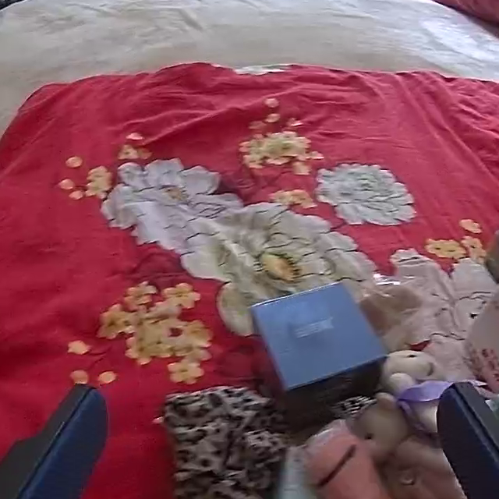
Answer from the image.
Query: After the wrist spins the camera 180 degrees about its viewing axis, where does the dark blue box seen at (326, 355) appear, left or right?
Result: left
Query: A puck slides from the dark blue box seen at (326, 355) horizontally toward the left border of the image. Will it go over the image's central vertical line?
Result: yes
